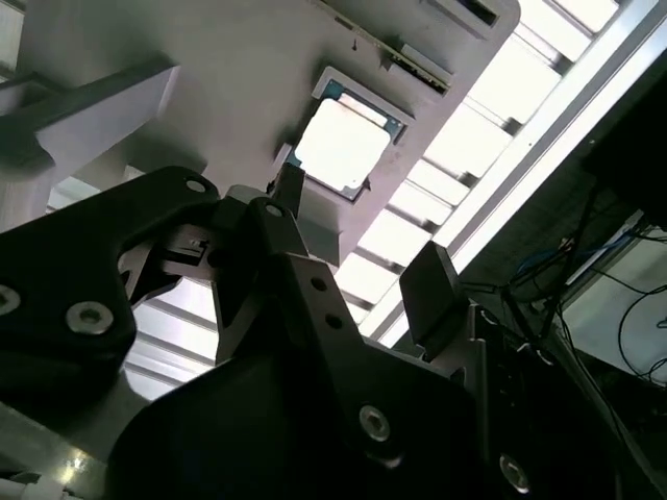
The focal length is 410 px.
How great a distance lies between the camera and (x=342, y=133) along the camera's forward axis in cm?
22.4

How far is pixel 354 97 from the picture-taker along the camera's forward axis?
216 mm

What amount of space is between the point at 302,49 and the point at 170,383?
29.9 cm

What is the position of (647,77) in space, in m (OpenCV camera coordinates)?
(0.774, -0.415, 1.001)

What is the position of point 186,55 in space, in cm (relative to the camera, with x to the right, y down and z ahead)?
(-7.7, -10.1, 21.7)

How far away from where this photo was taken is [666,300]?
120.7cm

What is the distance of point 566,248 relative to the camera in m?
1.119

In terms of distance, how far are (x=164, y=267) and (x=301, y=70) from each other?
15.7 cm

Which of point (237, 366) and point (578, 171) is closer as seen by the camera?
point (237, 366)

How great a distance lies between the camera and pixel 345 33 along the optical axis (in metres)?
0.211

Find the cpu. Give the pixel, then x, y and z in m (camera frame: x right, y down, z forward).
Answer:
(340, 145), at (0.004, -0.056, 0.227)

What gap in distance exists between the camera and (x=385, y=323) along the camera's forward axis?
1.073 ft

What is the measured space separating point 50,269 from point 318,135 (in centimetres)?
17.3

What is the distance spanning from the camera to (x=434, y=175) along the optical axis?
26.0 centimetres

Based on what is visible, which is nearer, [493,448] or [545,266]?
[493,448]

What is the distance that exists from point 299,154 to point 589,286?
1220 millimetres

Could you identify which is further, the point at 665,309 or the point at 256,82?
the point at 665,309

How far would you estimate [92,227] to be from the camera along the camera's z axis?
3.20 inches
